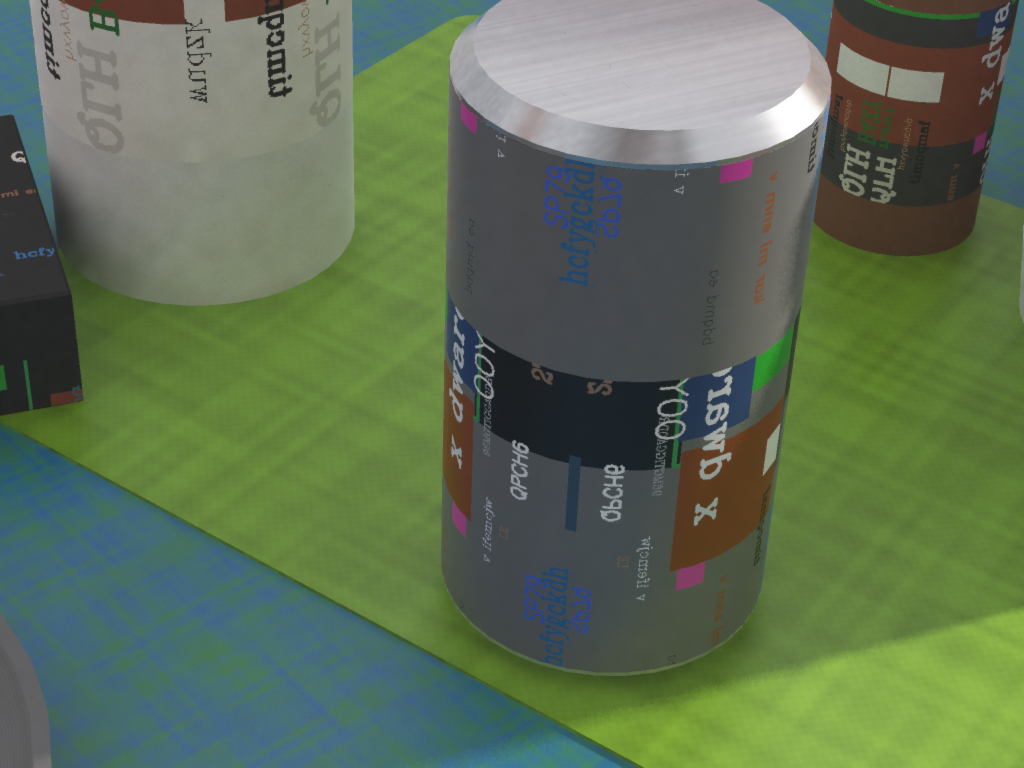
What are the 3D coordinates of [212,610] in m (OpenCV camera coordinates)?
(-0.060, 0.046, 0.419)

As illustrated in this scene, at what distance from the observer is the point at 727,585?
0.399 meters

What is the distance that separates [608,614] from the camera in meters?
0.391

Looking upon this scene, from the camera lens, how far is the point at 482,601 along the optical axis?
404 mm

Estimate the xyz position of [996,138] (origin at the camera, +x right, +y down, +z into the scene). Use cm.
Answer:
(13.6, -6.9, 58.5)

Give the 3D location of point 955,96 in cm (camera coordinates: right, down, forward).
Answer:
(10.8, -7.0, 50.5)

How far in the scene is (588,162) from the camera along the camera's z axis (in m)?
0.335

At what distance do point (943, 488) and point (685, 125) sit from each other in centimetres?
15.3

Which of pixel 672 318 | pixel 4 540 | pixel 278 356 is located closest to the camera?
pixel 672 318

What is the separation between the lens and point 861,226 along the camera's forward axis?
0.530 meters

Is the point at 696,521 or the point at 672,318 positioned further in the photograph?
the point at 696,521

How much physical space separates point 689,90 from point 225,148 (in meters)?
0.165

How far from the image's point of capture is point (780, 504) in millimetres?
451

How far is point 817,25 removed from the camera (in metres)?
0.637

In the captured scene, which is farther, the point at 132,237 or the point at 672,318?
the point at 132,237

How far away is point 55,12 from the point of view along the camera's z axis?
470 millimetres

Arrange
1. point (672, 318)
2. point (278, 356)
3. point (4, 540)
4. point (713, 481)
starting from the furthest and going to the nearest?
point (278, 356)
point (4, 540)
point (713, 481)
point (672, 318)

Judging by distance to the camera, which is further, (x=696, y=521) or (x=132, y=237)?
(x=132, y=237)

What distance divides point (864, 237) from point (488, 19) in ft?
0.638

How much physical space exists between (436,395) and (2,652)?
0.441 feet

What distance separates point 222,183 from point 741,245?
17.5cm

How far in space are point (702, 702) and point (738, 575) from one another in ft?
0.084

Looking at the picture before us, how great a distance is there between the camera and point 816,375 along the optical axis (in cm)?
48.9
